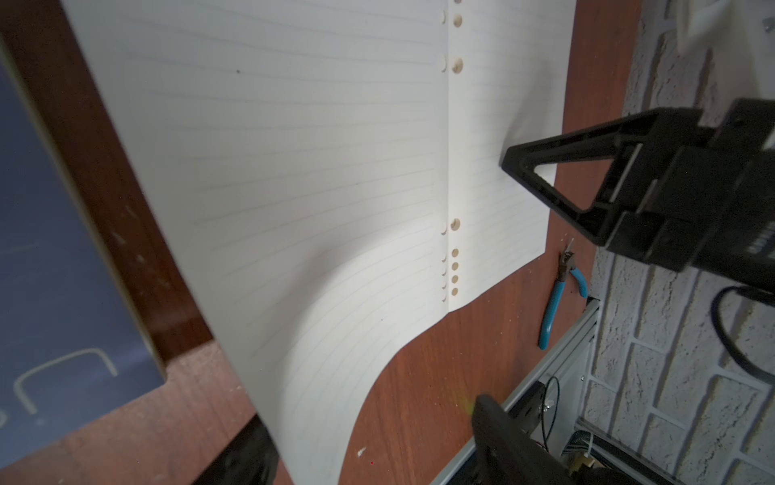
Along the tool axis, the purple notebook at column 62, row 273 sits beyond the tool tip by 0.006 m.
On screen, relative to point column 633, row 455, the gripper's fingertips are higher.
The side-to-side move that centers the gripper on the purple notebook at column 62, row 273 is 0.094 m to the left.
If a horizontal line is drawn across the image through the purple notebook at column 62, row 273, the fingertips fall below it.
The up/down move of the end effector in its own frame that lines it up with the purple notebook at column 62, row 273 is 0.046 m up.
